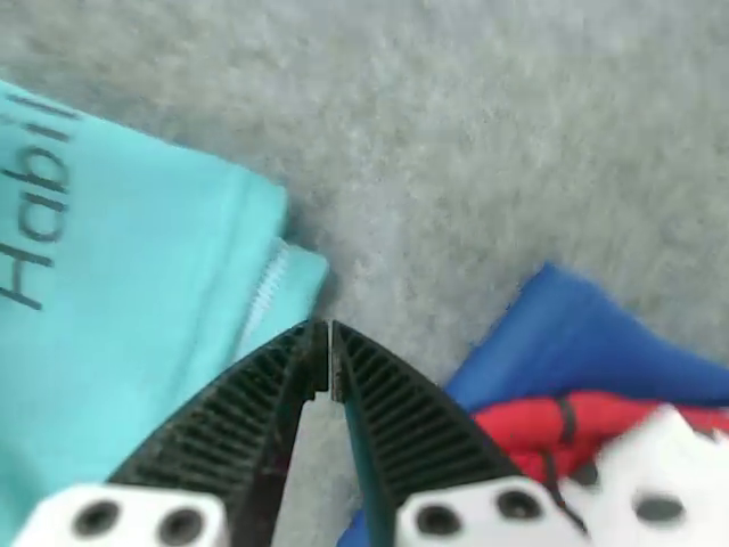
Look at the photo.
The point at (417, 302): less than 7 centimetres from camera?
no
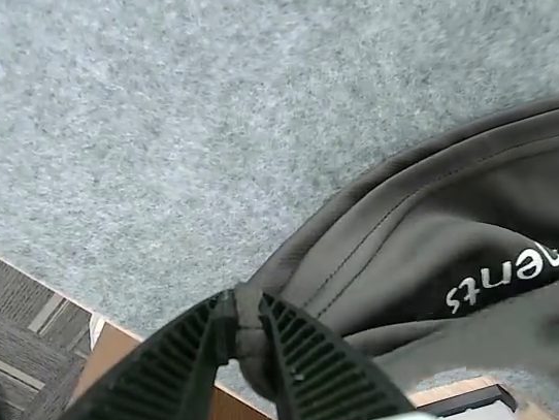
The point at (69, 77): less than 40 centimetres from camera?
yes
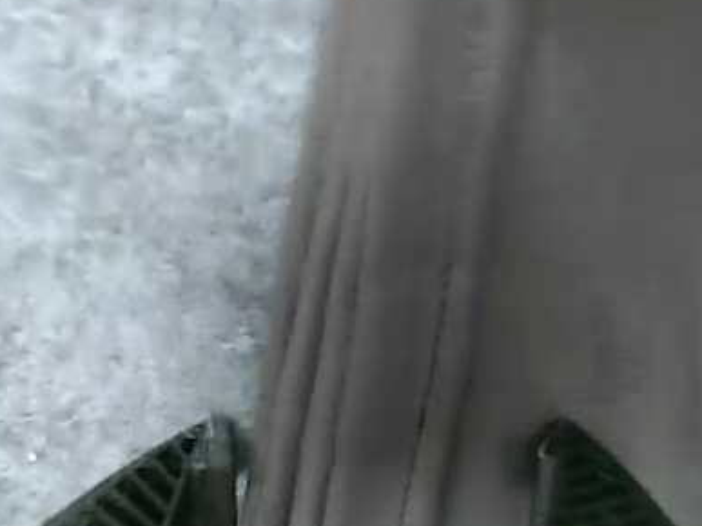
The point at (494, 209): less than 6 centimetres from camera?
no
